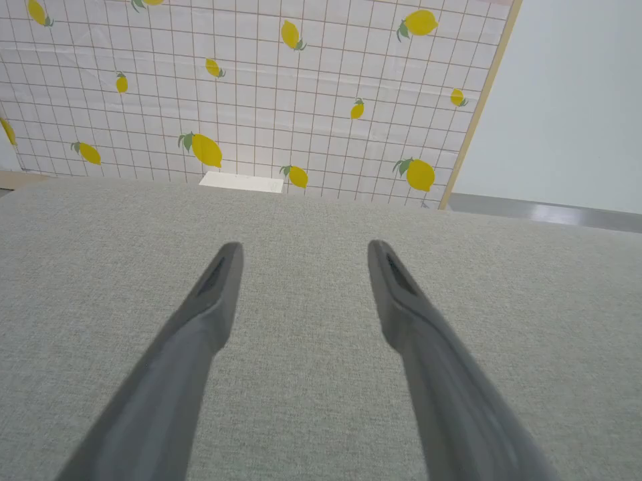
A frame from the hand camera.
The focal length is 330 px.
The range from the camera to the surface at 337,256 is 0.300 meters.
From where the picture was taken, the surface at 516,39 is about 0.894 meters away.
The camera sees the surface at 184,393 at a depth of 0.063 meters.
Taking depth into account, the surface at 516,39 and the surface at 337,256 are 0.969 meters apart.
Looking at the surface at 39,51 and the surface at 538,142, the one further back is the surface at 538,142.
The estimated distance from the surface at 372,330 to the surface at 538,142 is 1.122 meters.
